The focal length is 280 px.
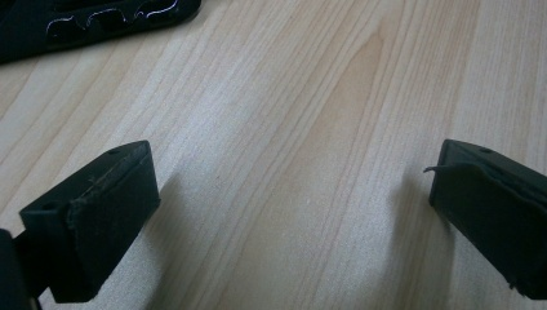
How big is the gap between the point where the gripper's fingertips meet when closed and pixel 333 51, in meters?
0.057

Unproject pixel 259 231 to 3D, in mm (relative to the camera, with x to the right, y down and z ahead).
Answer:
(-4, 26, 92)

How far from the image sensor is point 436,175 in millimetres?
84

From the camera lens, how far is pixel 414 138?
107 millimetres

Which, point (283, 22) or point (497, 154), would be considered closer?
point (497, 154)

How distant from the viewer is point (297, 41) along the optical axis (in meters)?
0.127

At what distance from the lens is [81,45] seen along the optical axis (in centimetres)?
12.4

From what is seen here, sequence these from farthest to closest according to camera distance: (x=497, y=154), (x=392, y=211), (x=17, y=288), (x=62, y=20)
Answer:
(x=62, y=20)
(x=392, y=211)
(x=497, y=154)
(x=17, y=288)

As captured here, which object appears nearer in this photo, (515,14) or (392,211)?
(392,211)

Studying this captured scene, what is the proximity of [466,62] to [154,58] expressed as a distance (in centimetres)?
13.8

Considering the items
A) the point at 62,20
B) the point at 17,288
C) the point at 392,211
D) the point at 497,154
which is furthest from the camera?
the point at 62,20

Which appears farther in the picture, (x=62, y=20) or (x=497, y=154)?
(x=62, y=20)

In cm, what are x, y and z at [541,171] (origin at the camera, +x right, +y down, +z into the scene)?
(9.9, 0.6, 10.2)

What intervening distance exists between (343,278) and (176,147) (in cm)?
7.3

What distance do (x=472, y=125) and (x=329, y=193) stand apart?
65 millimetres

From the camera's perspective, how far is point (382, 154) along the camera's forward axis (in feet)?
0.341

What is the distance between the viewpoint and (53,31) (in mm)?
117

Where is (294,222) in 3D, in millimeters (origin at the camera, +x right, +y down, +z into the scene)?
(8, 23, 94)

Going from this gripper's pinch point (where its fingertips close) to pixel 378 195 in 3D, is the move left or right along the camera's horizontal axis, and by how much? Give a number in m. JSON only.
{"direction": "right", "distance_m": 0.027}

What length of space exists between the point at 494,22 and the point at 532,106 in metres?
0.048

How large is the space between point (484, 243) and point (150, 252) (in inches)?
3.71

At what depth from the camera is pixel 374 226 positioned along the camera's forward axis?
0.093m

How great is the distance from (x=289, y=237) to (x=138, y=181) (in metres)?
0.049

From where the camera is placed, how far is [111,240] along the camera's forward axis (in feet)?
0.208

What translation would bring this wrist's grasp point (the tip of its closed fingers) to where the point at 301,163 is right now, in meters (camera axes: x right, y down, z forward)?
(0.000, -0.003, -0.010)

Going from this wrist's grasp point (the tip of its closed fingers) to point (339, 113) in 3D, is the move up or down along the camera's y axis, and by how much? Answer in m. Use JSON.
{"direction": "up", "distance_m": 0.023}

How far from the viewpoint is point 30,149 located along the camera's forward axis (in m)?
0.103
